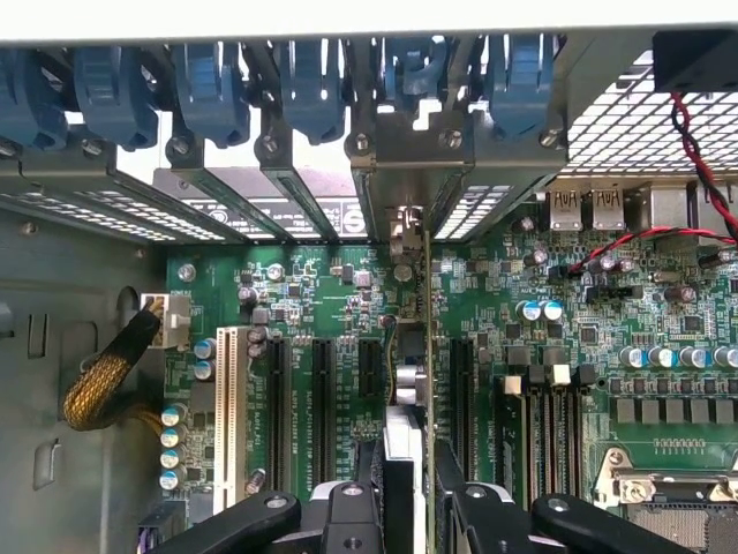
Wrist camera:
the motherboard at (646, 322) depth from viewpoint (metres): 0.202
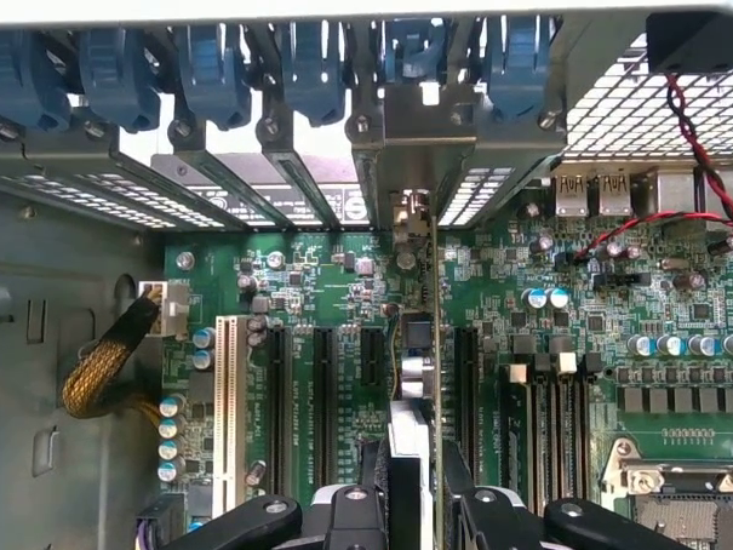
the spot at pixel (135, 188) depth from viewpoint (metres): 0.141
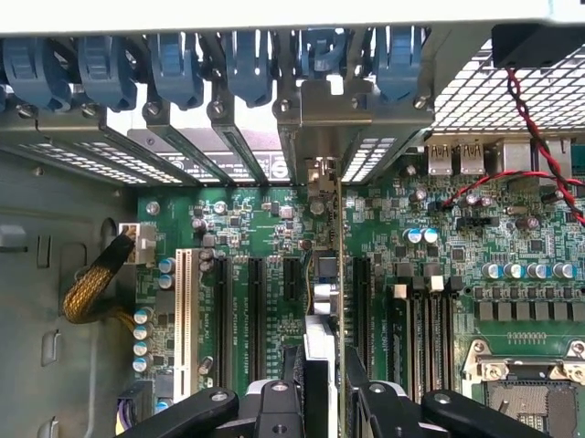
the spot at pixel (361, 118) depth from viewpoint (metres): 0.108
